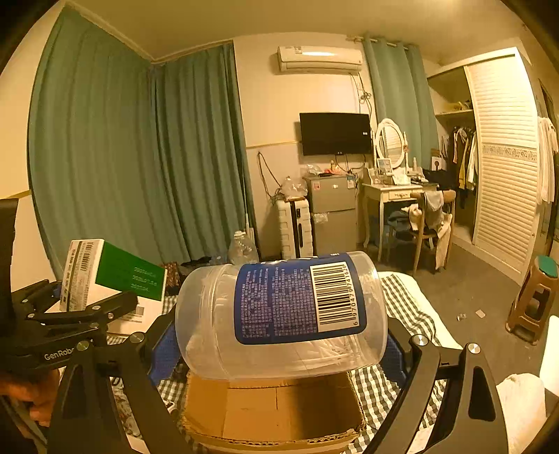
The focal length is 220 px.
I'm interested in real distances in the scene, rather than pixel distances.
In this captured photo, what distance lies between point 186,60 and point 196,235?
2003 mm

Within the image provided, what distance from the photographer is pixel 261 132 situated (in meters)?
1.904

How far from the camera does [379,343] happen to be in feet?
0.234

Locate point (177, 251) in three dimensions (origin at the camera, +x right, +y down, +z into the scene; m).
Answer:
(-1.093, 0.191, 2.139)

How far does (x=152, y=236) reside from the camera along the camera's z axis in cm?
173.4

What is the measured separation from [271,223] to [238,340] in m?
2.107

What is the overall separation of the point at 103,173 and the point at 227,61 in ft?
5.295

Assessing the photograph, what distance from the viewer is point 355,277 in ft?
0.271

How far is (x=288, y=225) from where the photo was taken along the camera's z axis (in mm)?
1769

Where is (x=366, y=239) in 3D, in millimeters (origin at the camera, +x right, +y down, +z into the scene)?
(914, 51, 2133)

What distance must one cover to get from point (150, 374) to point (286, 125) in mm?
2127

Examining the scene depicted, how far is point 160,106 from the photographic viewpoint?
1727mm

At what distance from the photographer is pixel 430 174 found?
1.803m

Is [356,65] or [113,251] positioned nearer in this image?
[113,251]

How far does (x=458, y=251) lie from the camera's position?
1657mm

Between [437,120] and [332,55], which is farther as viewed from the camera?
[437,120]

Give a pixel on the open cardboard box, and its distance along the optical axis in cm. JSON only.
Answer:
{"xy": [276, 415], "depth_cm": 28.6}

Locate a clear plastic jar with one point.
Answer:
(279, 314)

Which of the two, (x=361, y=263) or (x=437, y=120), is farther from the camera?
(x=437, y=120)
